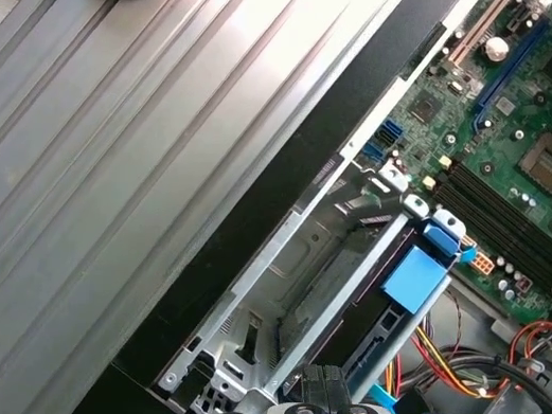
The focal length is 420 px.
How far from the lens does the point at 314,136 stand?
178mm

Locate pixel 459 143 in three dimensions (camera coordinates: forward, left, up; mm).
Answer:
(336, -150, 52)

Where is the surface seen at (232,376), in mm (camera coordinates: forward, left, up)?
(193, 20, -79)

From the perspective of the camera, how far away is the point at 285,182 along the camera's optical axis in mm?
177

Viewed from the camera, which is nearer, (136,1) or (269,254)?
(269,254)

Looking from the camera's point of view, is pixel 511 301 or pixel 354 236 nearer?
pixel 354 236

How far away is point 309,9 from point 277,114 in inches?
3.78

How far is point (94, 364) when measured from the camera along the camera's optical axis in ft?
1.14

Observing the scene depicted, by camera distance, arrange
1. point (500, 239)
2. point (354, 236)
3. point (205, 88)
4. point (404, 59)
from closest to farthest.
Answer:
point (404, 59) → point (354, 236) → point (500, 239) → point (205, 88)

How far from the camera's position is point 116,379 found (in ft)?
0.56

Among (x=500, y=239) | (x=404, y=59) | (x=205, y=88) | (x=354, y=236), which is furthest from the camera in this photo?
(x=205, y=88)

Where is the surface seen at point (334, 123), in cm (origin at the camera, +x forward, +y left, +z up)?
(17.9, -2.5, 3.6)

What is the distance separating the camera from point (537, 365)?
0.29m

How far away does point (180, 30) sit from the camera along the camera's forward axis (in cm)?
36.0

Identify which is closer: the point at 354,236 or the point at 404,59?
the point at 404,59

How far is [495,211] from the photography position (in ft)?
1.07

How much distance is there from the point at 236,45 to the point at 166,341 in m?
0.27

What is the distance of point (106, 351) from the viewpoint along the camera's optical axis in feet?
1.14

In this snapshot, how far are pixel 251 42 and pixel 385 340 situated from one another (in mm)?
270

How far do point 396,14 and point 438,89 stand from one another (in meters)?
0.18

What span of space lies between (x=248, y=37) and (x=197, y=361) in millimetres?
277

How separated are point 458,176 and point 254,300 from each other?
0.19m

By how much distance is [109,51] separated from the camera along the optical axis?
0.36 meters
